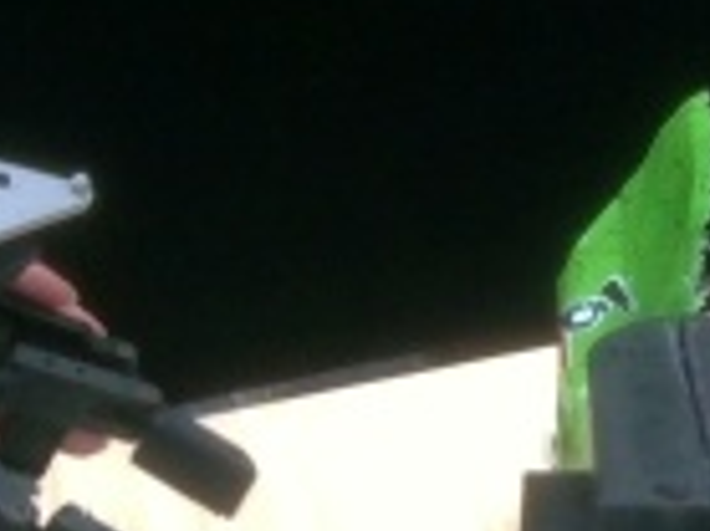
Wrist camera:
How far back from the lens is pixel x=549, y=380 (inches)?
The depth is 24.9 in.
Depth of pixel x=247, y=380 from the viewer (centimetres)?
It's roughly 157.1 cm from the lens.
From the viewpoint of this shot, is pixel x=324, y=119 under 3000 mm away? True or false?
true
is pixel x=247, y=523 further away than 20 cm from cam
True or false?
true
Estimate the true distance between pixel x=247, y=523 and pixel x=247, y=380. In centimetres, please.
About 103.1 cm apart.
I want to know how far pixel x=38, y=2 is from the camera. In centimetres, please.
126.0 cm from the camera.
